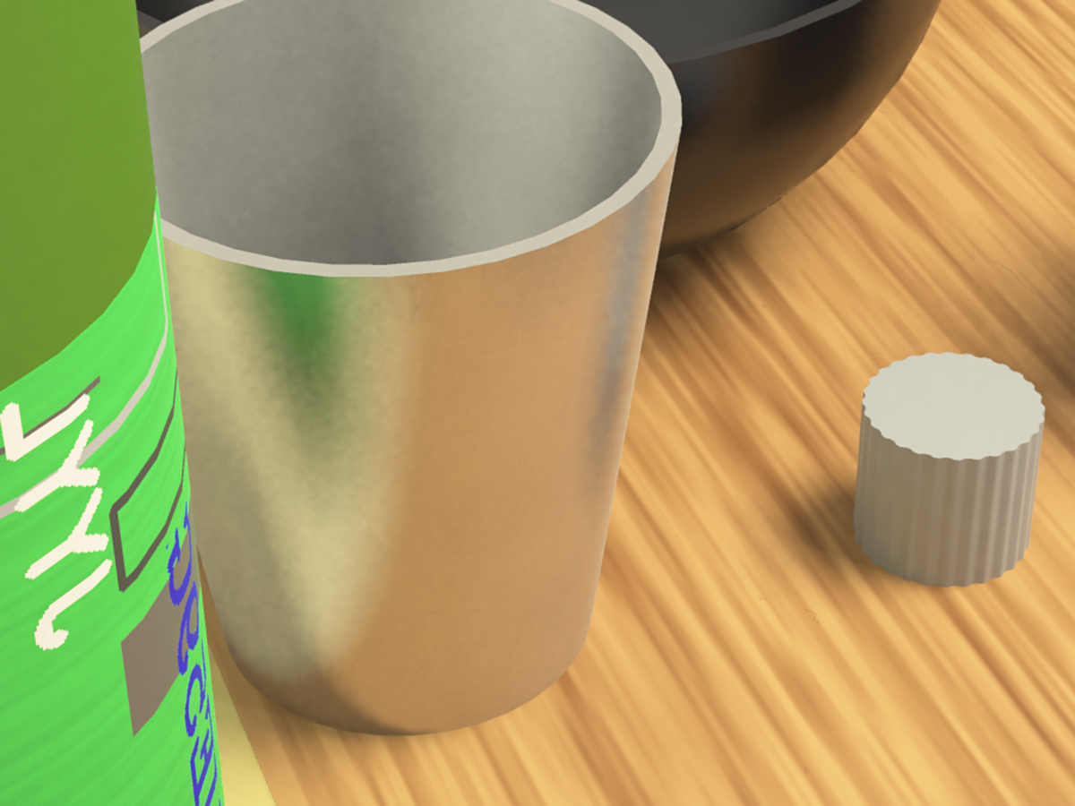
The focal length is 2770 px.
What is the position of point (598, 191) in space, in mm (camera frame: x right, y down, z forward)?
(10, -34, 449)

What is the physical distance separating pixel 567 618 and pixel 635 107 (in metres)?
0.084

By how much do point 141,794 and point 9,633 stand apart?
1.46 inches

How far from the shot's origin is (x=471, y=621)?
0.435m

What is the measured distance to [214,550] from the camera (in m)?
0.441

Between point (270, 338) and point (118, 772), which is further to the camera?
point (270, 338)

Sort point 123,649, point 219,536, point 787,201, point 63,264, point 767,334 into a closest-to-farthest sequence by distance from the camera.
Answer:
1. point 63,264
2. point 123,649
3. point 219,536
4. point 767,334
5. point 787,201

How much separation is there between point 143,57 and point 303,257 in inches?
2.07

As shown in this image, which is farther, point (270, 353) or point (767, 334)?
point (767, 334)

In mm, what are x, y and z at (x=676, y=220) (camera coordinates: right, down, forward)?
(26, -33, 507)

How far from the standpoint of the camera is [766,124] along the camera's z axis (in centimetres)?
49.3

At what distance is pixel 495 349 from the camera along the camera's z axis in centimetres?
39.6

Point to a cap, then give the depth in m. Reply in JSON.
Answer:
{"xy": [947, 468], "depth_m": 0.465}

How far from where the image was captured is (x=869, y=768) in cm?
44.4

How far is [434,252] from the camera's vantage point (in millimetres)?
475

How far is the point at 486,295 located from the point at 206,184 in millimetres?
83

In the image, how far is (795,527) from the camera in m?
0.493

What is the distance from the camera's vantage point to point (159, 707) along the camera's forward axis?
31.0 cm
